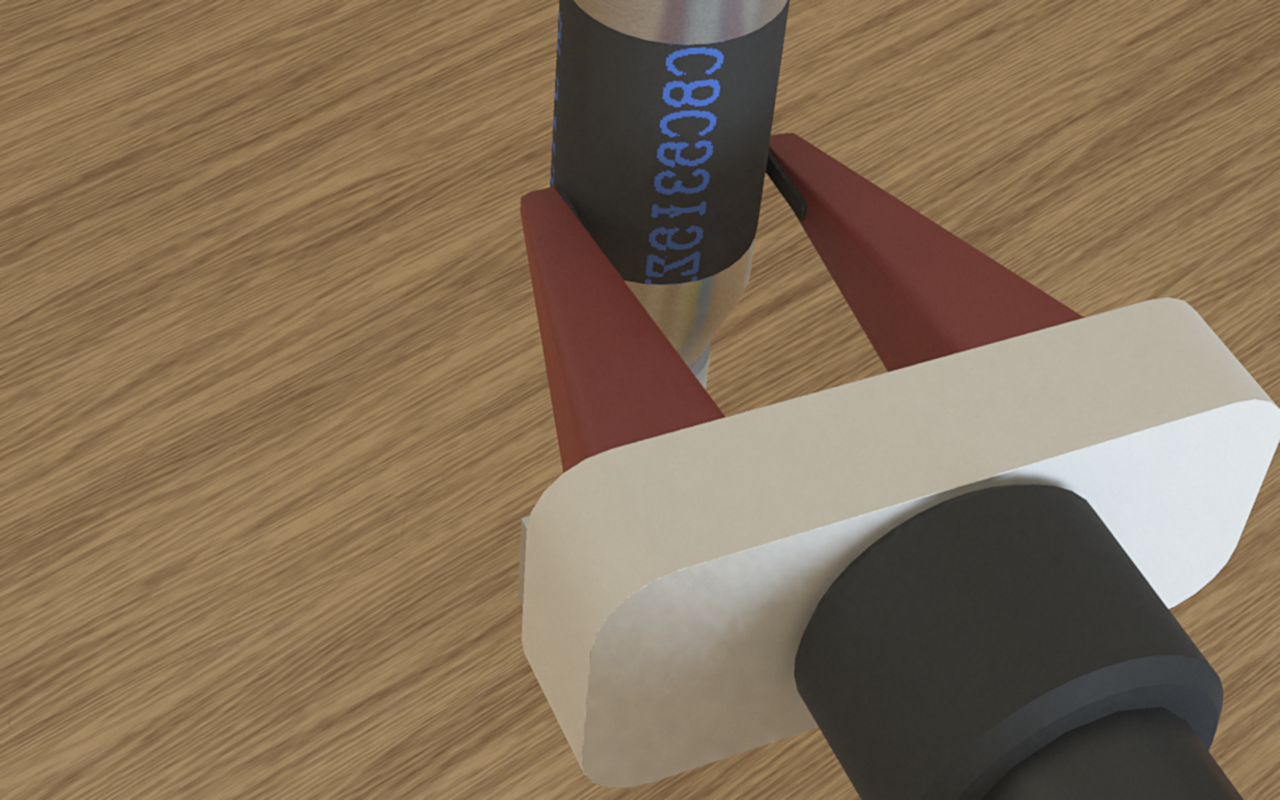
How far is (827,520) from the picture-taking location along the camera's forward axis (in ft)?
1.11

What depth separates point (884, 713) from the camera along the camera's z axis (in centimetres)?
33.3

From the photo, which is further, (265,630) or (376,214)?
(376,214)

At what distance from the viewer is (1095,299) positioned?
0.90 metres

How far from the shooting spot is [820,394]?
35.6cm

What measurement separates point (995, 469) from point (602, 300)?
0.09 meters

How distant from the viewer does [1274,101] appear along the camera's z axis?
98.5 cm

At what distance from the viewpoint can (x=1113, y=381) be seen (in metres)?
0.36

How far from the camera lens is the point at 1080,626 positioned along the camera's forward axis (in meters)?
0.33

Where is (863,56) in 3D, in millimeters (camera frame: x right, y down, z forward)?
(102, -157, 1007)

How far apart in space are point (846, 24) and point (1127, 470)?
0.69 meters

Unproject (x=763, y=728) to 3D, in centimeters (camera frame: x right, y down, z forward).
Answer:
(2.1, 5.6, 37.2)

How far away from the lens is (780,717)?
1.219ft

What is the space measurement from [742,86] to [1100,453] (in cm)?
9.7

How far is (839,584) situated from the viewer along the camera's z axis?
1.128 ft

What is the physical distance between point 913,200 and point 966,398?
59.1 cm

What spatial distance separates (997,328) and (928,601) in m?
0.07

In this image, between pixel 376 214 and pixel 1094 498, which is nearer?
pixel 1094 498

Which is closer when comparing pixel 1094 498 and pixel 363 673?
pixel 1094 498

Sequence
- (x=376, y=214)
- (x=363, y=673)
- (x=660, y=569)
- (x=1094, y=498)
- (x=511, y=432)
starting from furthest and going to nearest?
(x=376, y=214) > (x=511, y=432) > (x=363, y=673) > (x=1094, y=498) > (x=660, y=569)

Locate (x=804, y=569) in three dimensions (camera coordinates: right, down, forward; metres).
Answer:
(0.026, 0.026, 0.343)

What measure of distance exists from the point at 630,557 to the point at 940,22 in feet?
2.41

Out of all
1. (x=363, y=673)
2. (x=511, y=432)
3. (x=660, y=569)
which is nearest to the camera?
(x=660, y=569)
